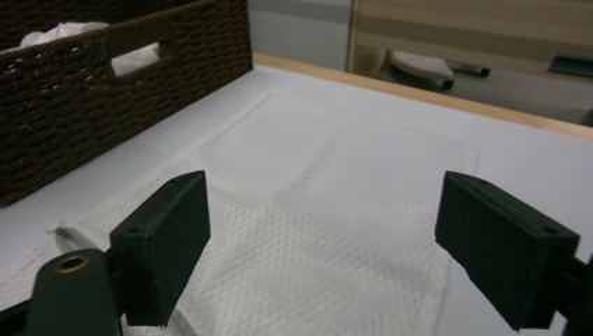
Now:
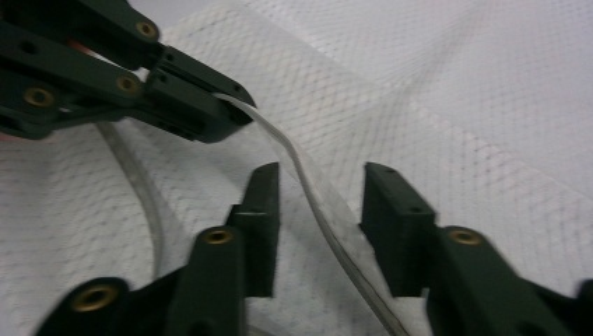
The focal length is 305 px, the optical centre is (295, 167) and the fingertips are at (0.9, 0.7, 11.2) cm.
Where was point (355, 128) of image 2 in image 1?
[242, 242]
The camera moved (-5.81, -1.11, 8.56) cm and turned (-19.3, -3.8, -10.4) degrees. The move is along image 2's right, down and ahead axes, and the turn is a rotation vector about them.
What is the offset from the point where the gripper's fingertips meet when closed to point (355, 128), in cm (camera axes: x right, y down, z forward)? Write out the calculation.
Match in image 1: (242, 242)
Lens distortion: small
Corrected for the turn = (242, 242) rotated by (19.3, 3.8, 10.4) degrees = (260, 129)
Parallax in x = 260 - 355 = -95 px
Pixels from centre = 260 - 295 = -35 px
Depth = (focal length · move right - pixels from centre · move ahead) / parallax = (305 · (-5.81) - (-35) · 8.56) / (-95) = (-1772.05 - (-299.6)) / (-95) = -1472.45 / (-95) = 15.5 cm
Right of the camera = (x - centre x) · depth / focal length = (355 - 295) · 15.5 / 305 = 3.0 cm
Down from the camera = (y - centre y) · depth / focal length = (128 - 167) · 15.5 / 305 = -2.0 cm
From the fingertips = (right, down, depth) - fingertips = (3.0, -2.0, 15.5) - (0.9, 0.7, 11.2) = (2.1, -2.7, 4.3) cm
Between the fingers? no
